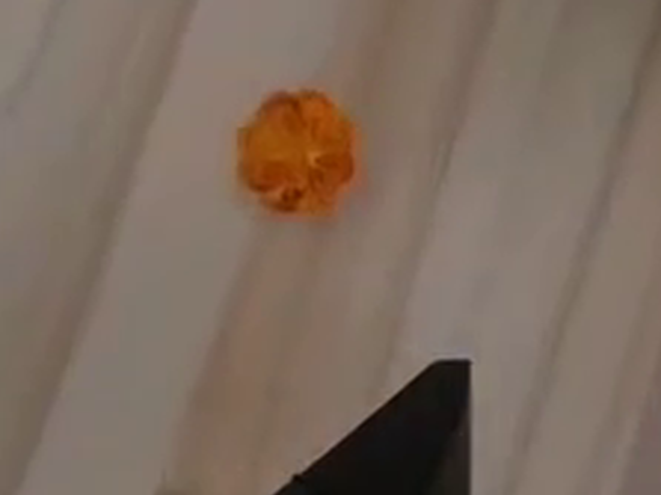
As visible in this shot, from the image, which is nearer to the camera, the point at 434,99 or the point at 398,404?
the point at 398,404

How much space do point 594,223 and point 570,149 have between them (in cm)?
1.7

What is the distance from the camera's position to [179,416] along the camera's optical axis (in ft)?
0.617

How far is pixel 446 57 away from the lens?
7.82 inches

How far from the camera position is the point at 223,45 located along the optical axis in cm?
19.2

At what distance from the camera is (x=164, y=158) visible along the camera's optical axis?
7.46 inches

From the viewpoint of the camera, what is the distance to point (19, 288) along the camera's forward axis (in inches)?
7.28

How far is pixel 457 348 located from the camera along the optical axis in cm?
19.7

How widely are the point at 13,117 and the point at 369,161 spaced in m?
0.065

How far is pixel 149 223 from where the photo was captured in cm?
18.9

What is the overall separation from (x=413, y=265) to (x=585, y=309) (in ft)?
0.129

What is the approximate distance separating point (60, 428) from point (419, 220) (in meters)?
0.077

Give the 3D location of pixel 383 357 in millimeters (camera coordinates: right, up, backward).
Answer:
(11, -22, -194)

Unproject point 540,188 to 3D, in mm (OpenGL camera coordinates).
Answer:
(45, 13, -201)

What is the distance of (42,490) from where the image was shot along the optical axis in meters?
0.184

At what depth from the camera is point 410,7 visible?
7.80 inches

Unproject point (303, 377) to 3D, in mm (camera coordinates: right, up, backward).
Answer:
(-4, -25, -192)

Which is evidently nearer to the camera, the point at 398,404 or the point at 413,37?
the point at 398,404

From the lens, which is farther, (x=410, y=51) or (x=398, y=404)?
(x=410, y=51)

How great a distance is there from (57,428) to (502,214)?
0.309ft

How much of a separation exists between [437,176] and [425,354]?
0.037 meters
